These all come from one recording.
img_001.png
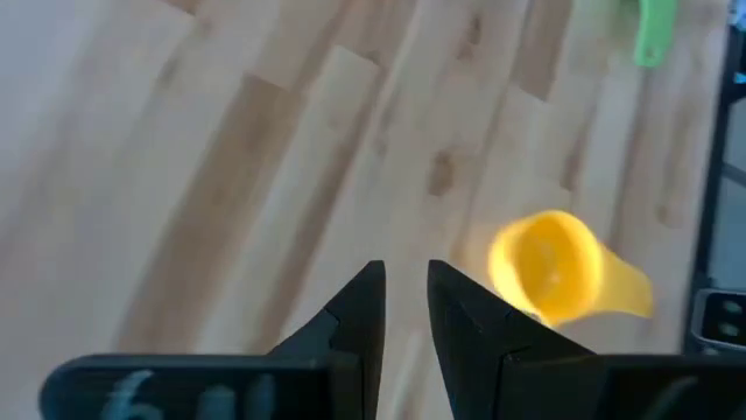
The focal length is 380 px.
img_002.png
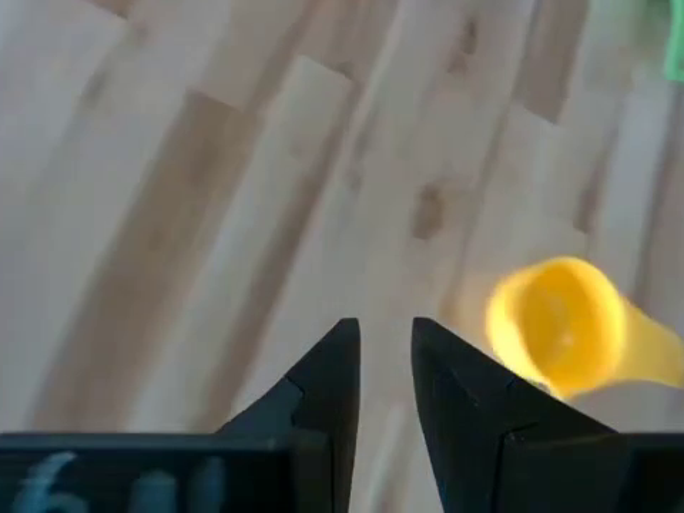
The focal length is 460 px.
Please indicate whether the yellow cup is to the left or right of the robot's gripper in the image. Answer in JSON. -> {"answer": "right"}
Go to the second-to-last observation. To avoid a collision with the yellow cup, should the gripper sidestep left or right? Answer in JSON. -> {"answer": "left"}
